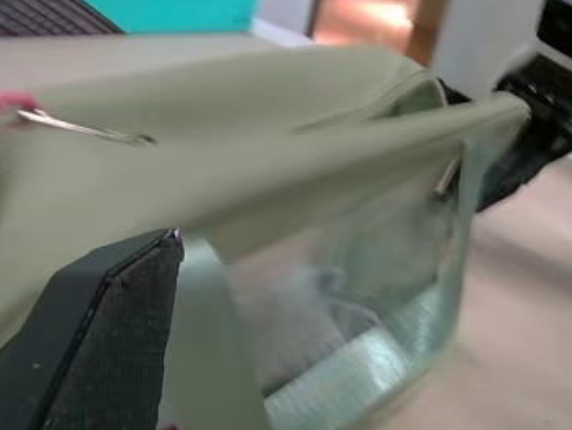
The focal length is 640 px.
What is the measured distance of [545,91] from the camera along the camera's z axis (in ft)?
1.212

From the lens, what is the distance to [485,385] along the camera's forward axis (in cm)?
35.1

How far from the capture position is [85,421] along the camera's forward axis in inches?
2.59

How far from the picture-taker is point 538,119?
0.375 meters

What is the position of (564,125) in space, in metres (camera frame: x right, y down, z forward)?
(0.166, -0.053, 0.370)

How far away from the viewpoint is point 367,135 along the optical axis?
7.88 inches

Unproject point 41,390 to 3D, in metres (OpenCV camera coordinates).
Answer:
(-0.023, 0.017, 0.061)

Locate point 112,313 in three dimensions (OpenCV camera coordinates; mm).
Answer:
(-20, 11, 75)

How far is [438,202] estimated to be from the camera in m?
0.285

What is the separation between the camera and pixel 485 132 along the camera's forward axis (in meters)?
0.259

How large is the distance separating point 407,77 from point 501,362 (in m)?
0.191

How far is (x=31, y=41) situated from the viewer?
705 millimetres

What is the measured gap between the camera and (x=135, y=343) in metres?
0.081

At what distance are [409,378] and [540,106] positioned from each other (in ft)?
0.586
